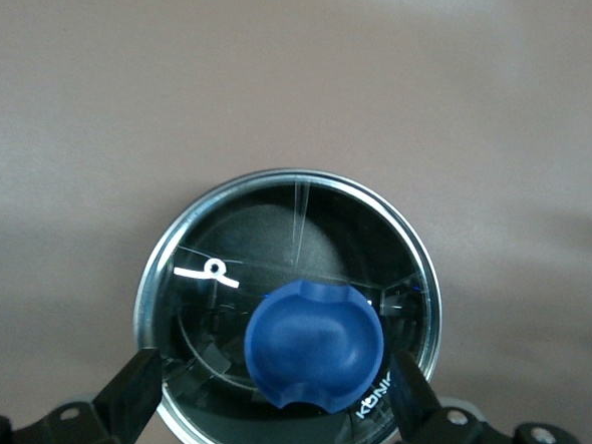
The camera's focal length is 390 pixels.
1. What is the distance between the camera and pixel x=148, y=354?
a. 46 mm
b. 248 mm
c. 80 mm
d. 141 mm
d
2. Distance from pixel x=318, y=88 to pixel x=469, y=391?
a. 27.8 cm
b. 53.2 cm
a
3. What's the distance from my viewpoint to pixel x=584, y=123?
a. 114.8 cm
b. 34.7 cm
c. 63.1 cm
b
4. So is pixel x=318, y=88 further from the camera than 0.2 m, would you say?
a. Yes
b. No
a
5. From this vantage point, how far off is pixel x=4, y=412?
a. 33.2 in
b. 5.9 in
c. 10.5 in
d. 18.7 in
c
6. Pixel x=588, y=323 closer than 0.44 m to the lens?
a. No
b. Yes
b
